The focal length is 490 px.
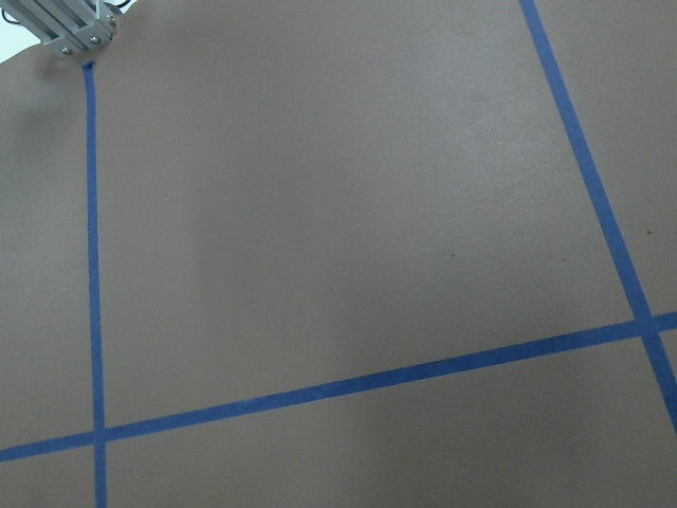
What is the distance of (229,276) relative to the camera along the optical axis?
38.7 cm

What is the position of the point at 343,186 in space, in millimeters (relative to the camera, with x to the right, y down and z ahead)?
(4, -51, 381)

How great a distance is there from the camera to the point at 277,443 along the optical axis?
13.50 inches

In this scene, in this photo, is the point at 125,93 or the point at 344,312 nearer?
the point at 344,312

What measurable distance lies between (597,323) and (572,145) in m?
0.12

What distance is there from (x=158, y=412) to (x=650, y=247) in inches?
14.39

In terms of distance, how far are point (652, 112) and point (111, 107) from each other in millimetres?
455

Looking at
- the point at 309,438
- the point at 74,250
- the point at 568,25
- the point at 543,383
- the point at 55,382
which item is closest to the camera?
the point at 543,383

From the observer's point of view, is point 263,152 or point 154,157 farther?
point 154,157

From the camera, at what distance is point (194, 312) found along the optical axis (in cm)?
38.7

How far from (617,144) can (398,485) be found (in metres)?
0.27

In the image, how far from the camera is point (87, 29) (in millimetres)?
469

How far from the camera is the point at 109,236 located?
429 mm

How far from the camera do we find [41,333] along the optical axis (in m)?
0.42

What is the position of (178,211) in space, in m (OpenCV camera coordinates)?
(-0.137, -0.035, 0.416)

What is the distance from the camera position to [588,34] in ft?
1.18

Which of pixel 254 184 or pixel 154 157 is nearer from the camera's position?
pixel 254 184

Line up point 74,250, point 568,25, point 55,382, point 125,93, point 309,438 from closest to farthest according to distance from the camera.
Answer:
point 309,438
point 568,25
point 55,382
point 74,250
point 125,93

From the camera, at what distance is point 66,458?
1.258 ft

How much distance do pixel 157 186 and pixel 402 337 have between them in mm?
251

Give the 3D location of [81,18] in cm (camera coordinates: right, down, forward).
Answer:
(-24.3, -22.2, 46.1)

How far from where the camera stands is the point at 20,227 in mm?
459

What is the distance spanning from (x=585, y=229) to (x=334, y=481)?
0.780 ft
